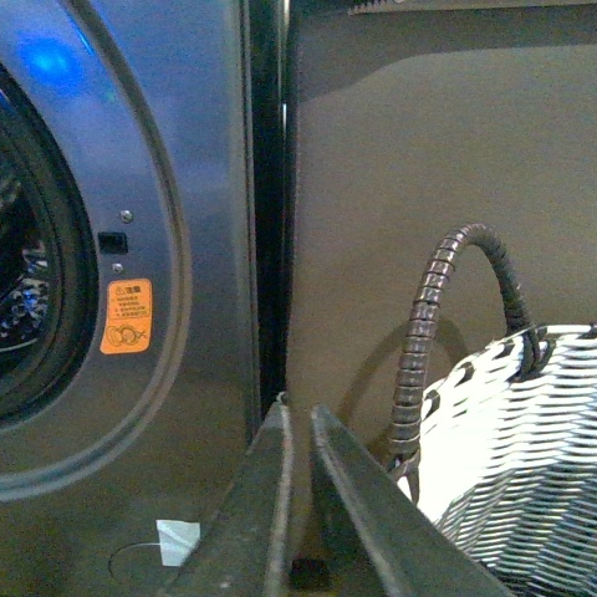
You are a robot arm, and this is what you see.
How far do I shift left or right to line up with the white woven basket located at (555, 459)? I need it in cm.
right by 21.6 cm
How far do I shift left or right to line up with the yellow sticker located at (126, 315)? I need it in cm.
left by 9.2 cm
How far do I shift left or right to line up with the dark wrapped handle located at (432, 323)? I need it in cm.
right by 6.7 cm
Would the dark wrapped handle located at (432, 323) remain out ahead of the end effector after it moves 20 cm forward? True or false?
false
